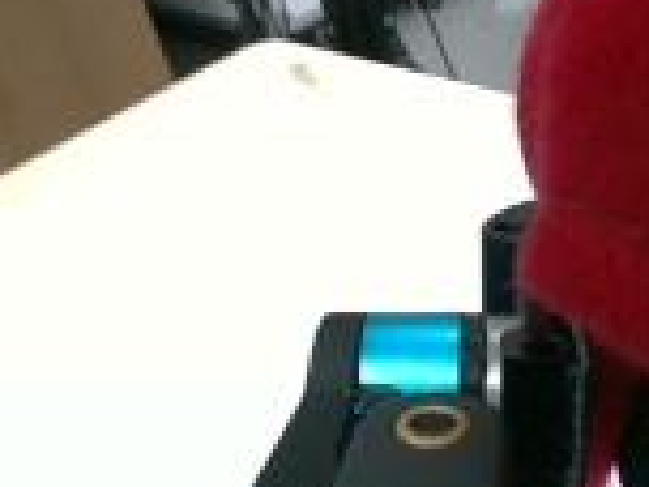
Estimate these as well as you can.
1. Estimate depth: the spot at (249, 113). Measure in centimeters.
around 60.7 cm
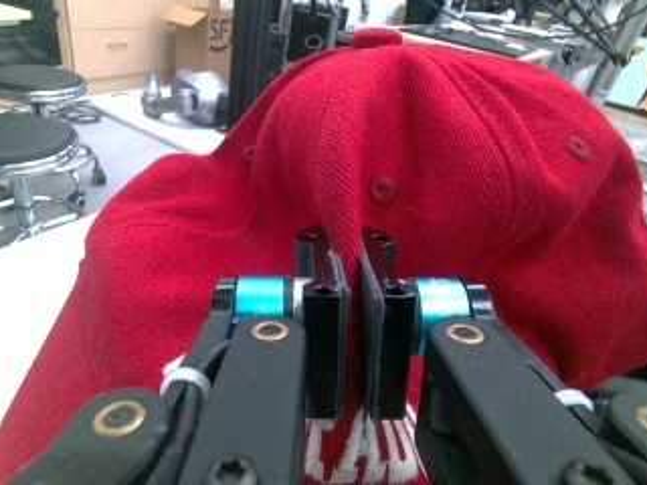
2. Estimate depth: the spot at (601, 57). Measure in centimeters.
around 171.8 cm
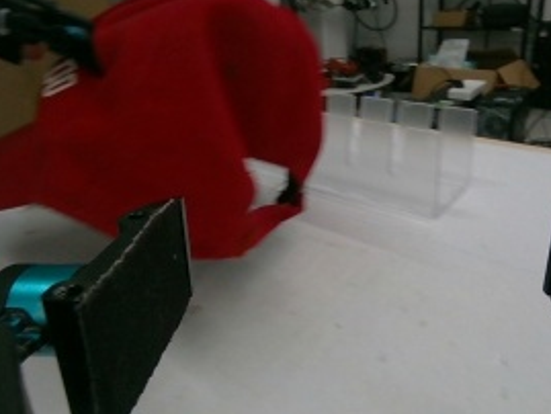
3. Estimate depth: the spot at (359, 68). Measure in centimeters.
around 316.3 cm
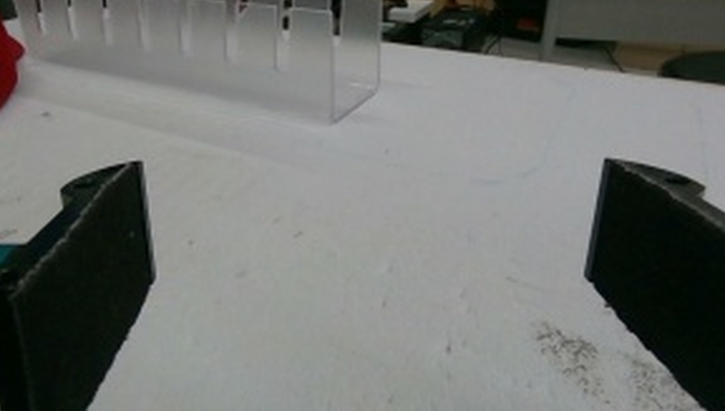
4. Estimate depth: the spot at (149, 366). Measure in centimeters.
around 16.8 cm
